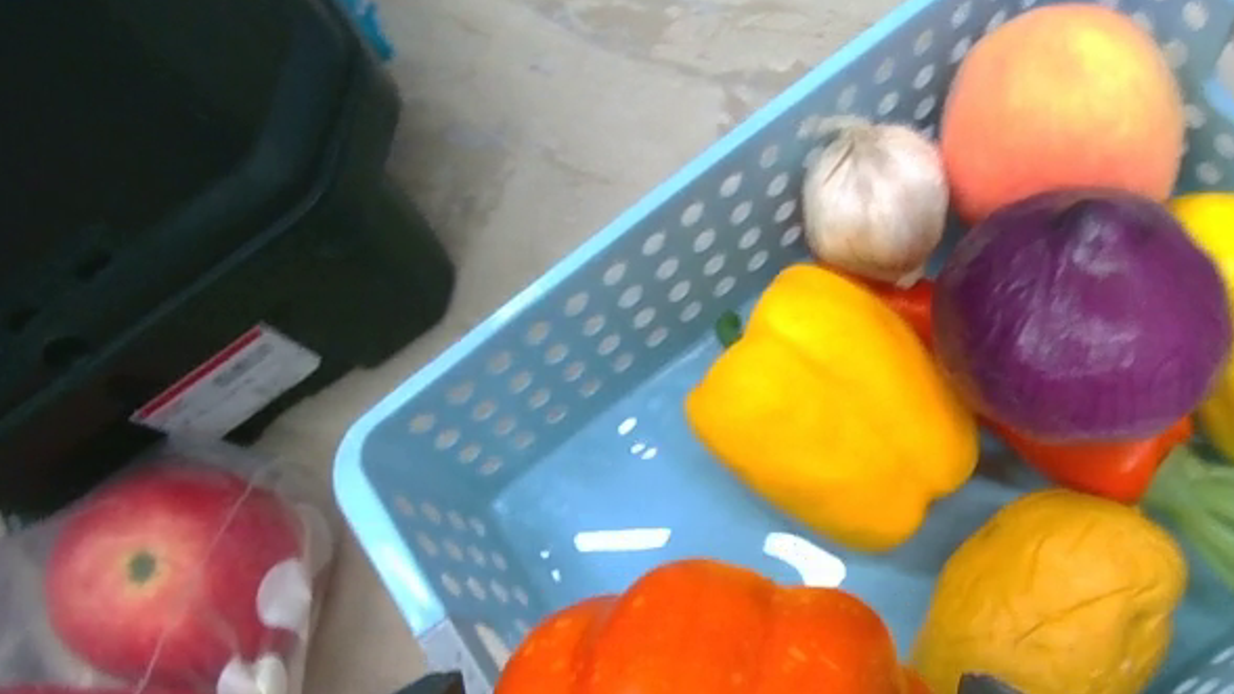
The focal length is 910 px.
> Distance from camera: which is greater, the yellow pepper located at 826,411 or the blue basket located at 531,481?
the blue basket
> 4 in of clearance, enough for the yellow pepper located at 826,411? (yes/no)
yes
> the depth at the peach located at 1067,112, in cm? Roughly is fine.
26 cm
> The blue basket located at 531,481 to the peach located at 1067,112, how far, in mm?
215 mm
